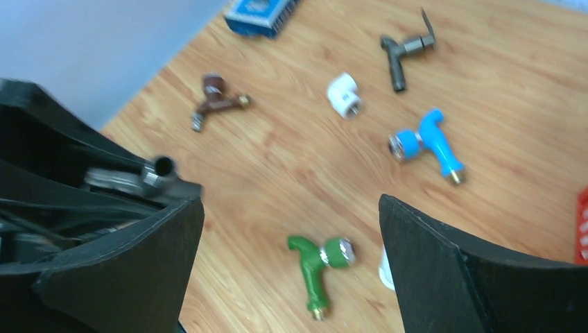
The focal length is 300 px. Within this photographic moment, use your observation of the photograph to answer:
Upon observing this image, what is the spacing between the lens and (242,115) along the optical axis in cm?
51.9

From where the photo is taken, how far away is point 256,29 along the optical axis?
56.4 centimetres

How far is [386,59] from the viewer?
482mm

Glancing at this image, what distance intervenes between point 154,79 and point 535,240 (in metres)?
0.685

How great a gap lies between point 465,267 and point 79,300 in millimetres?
87

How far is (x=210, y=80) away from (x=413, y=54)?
0.342m

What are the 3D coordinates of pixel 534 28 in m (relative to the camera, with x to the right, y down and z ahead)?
(0.357, -0.200, 0.433)

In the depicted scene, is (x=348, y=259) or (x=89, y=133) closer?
(x=89, y=133)

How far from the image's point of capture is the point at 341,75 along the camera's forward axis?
1.621 feet

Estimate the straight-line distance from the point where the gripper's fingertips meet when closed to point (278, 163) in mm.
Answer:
316

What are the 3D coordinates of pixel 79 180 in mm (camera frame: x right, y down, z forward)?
(-164, 12, 229)

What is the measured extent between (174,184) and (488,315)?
212mm

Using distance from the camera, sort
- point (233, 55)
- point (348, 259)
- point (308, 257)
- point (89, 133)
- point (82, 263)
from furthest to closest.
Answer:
point (233, 55), point (308, 257), point (348, 259), point (89, 133), point (82, 263)

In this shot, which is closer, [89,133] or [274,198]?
[89,133]

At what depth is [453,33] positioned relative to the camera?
1.529 ft

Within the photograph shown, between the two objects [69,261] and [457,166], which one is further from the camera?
[457,166]

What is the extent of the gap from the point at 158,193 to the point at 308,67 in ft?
1.229

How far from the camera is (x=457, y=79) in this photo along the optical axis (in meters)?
0.435

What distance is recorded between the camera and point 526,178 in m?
0.361

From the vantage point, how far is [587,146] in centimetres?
35.6

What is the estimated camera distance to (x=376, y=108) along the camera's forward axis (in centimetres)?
45.4

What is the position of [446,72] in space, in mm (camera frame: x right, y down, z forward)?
(233, -139, 444)

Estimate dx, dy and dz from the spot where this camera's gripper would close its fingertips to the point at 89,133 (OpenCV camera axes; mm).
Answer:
(-141, -41, 66)

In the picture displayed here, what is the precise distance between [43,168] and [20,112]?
0.141 feet

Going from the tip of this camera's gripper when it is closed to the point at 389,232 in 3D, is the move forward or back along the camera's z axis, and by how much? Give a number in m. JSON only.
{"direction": "back", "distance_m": 0.023}

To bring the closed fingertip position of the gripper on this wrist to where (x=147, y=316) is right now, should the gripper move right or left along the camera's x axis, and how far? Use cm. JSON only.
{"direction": "left", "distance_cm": 3.8}

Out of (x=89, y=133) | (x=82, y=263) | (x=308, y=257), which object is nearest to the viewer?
(x=82, y=263)
